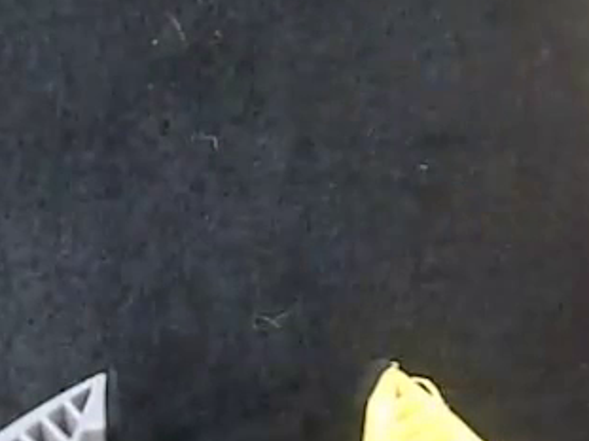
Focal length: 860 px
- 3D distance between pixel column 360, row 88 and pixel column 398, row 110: 0.7 centimeters.
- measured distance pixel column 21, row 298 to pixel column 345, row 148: 5.5 centimeters.
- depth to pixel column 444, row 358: 13.3 centimeters.
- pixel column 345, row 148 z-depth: 13.6 centimeters.
